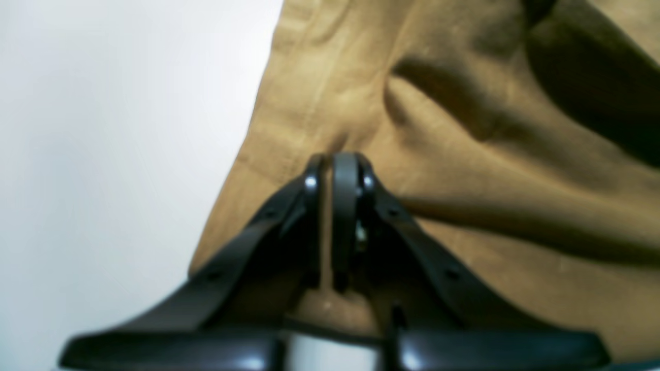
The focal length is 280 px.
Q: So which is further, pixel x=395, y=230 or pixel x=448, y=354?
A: pixel x=395, y=230
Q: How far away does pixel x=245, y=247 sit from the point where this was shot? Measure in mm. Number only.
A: 70
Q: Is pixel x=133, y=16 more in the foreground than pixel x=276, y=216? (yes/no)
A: No
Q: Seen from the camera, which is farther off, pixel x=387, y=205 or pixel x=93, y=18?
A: pixel x=93, y=18
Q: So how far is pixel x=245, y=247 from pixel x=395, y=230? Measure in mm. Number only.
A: 41
